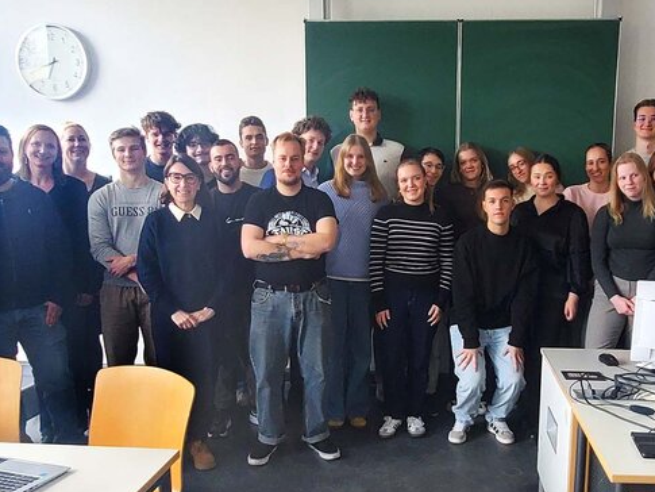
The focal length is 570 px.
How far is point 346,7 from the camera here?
4255mm

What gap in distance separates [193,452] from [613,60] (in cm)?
377

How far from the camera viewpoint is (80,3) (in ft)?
14.9

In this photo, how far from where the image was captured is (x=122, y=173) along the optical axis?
10.2 ft

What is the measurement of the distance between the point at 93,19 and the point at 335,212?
9.25 feet

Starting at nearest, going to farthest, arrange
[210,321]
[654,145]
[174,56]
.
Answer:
1. [210,321]
2. [654,145]
3. [174,56]

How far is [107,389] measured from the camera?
2.14 meters

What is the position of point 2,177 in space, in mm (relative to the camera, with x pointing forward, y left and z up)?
(2915, 1578, 335)

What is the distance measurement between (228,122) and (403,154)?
155 cm

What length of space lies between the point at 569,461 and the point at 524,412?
1.31 m

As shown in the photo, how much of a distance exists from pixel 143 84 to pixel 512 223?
3092 millimetres

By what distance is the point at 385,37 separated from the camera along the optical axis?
4.10 m

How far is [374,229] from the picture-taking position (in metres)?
3.15

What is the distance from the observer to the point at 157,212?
2865 mm

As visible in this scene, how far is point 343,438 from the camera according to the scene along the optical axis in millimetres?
3275

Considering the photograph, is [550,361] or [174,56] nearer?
[550,361]

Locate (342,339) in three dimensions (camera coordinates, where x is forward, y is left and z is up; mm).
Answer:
(3247, -95, -537)

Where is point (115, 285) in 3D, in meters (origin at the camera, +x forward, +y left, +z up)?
(3.09, 1.10, -0.21)

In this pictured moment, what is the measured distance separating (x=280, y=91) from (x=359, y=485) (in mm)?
2937

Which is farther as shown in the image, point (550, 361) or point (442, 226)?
point (442, 226)

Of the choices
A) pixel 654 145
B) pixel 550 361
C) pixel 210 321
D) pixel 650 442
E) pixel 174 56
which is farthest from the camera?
pixel 174 56

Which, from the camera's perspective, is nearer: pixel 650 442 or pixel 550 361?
pixel 650 442

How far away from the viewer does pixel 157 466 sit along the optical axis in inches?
65.0
